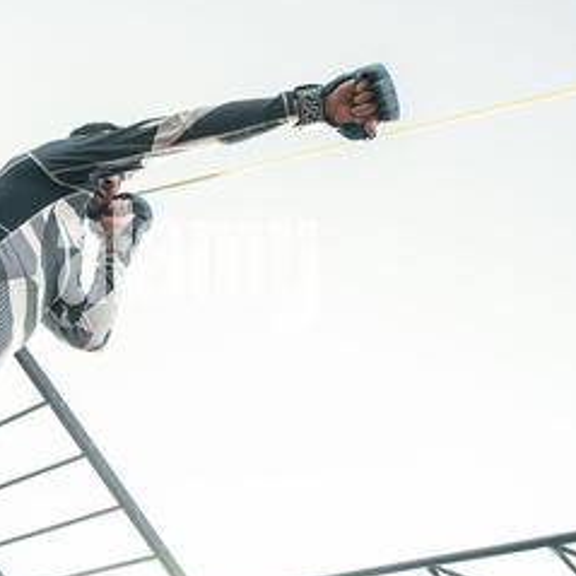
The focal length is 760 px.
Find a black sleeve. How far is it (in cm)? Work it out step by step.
Pixel: (160, 138)
Endpoints: (42, 165), (295, 104)
Apparent span = √((295 − 42)² + (165 − 104)²) = 260 px
Real span ≈ 45.5 cm
Depth = focal length × real span ÷ apparent span = 760 × 45.5 ÷ 260 = 133.0 cm
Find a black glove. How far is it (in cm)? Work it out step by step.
Pixel: (374, 90)
Endpoints: (348, 138), (384, 68)
Apparent span = √((384 − 348)² + (138 − 68)²) = 79 px
Real span ≈ 13.4 cm
Depth = focal length × real span ÷ apparent span = 760 × 13.4 ÷ 79 = 128.9 cm
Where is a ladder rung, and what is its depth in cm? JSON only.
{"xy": [85, 574], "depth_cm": 387.0}
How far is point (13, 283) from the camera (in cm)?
128.1
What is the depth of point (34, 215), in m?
1.335
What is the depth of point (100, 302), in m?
1.604
